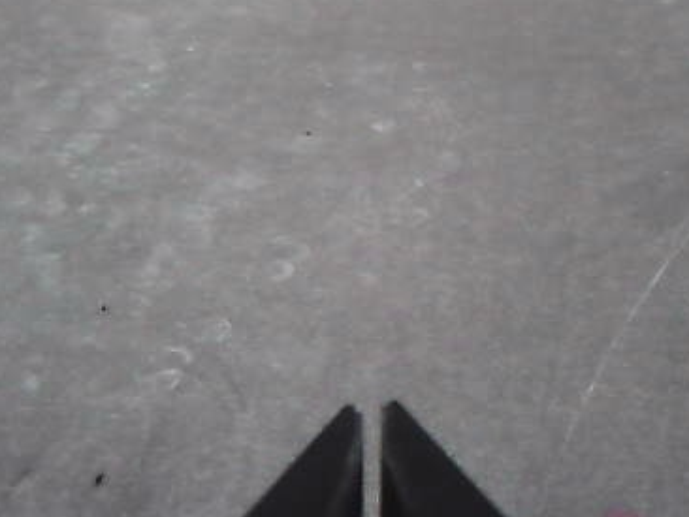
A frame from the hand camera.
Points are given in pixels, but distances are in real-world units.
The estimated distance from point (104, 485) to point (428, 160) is twenty-three centimetres.
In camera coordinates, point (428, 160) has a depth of forty-three centimetres.
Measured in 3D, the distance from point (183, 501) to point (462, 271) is fifteen centimetres.
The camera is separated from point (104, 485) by twenty-seven centimetres.
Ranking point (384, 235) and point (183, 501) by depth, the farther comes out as point (384, 235).
